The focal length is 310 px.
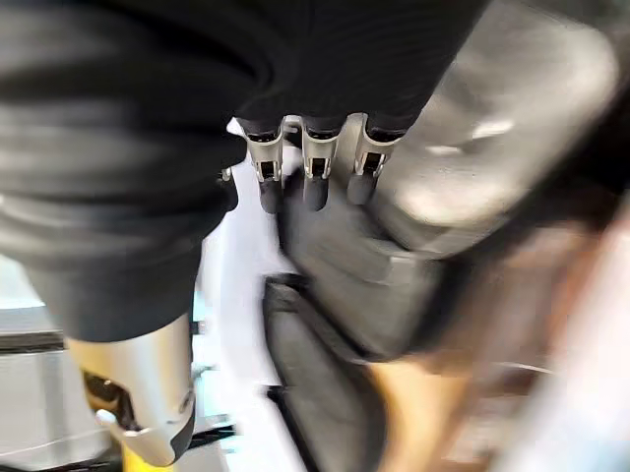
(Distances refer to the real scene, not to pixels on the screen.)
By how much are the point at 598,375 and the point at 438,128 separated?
0.134 m

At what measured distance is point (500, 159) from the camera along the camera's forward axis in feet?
0.512

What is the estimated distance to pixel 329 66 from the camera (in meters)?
0.064

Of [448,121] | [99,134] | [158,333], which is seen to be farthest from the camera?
[448,121]

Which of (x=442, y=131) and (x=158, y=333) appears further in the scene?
(x=442, y=131)

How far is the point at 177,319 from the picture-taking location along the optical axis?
7.1cm

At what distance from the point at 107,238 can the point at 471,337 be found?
7.75 inches

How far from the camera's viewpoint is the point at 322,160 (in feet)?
0.480

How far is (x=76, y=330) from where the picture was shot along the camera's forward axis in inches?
2.44

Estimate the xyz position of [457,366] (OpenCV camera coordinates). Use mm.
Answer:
(98, 71, 194)

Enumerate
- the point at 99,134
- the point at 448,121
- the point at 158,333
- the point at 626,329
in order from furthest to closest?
the point at 448,121
the point at 626,329
the point at 158,333
the point at 99,134

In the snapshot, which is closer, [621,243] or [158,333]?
[158,333]

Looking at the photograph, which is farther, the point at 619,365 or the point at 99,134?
the point at 619,365

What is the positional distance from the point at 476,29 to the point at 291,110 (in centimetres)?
11.9

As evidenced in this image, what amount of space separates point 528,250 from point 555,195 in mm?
29

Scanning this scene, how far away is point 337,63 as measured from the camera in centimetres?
6.3

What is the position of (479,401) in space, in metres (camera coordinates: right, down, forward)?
(0.105, 0.088, 0.183)

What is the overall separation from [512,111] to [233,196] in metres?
0.140

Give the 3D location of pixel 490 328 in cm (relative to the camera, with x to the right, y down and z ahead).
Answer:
(10.8, 4.4, 17.7)

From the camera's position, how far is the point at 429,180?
7.25 inches

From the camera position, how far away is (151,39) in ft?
0.132

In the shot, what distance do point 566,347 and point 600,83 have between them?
0.111 metres

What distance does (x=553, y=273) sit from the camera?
15.1cm
